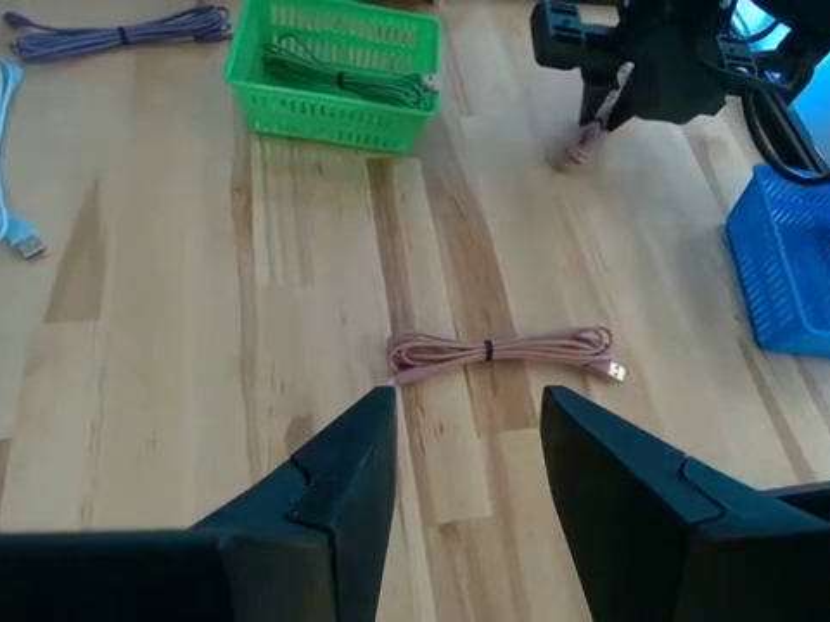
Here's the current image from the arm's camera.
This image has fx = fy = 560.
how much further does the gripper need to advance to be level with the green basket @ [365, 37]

0.419 m

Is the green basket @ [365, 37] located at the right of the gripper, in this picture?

no

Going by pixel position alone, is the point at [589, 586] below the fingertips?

yes

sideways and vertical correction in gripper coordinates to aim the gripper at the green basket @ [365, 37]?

left by 0.061 m / up by 0.106 m

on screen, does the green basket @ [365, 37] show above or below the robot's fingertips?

above

